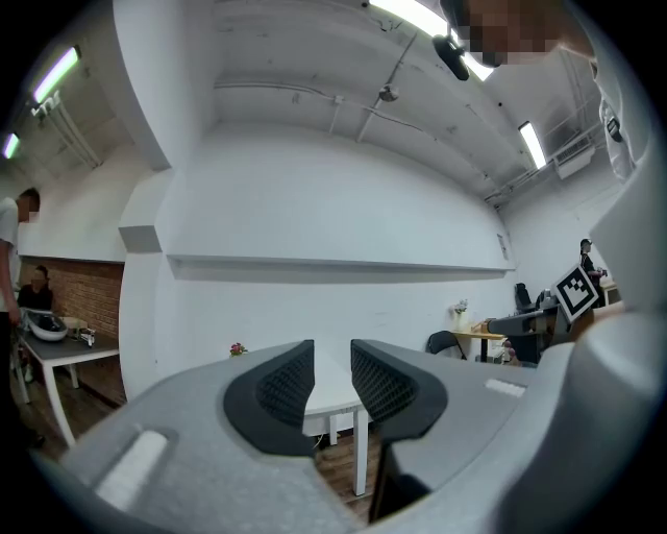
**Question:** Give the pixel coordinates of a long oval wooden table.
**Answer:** There isn't a long oval wooden table in this view.

**Question:** What distance separates pixel (225, 302) from the camera (cm)? No need to be exact.
**Answer:** 102 centimeters

**Question:** Would you say the table seen at (328, 405) lies more than 80 centimeters from where the camera is? Yes or no?
**Answer:** no

